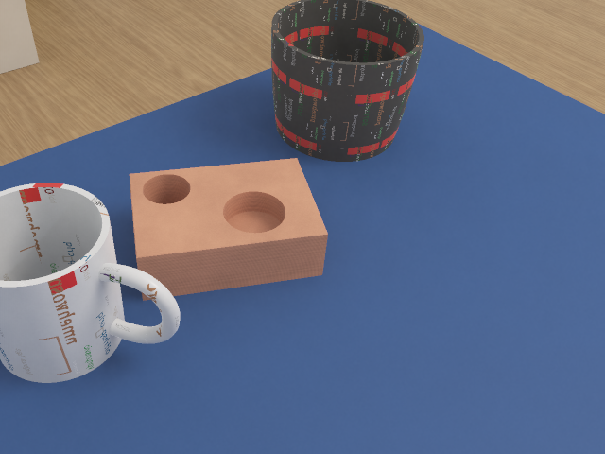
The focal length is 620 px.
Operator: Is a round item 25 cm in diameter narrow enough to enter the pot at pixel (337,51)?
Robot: no
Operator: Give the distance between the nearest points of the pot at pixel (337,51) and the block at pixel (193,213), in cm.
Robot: 5
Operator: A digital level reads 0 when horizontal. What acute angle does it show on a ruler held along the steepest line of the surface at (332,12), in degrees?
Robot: 89
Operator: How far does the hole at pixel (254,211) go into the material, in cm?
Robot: 2
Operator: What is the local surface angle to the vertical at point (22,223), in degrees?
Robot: 1
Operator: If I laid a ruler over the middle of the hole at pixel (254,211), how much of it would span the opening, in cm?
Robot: 4
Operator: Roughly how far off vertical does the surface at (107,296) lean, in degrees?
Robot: 1
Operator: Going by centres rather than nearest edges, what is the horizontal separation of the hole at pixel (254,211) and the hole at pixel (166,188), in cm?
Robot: 6
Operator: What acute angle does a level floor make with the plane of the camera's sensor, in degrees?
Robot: 47
